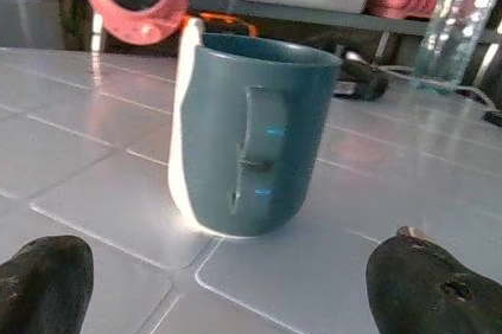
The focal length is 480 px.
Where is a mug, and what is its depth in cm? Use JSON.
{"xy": [252, 96], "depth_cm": 19.4}
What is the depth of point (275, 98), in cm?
19.5
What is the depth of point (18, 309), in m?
0.069
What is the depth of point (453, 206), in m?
0.343
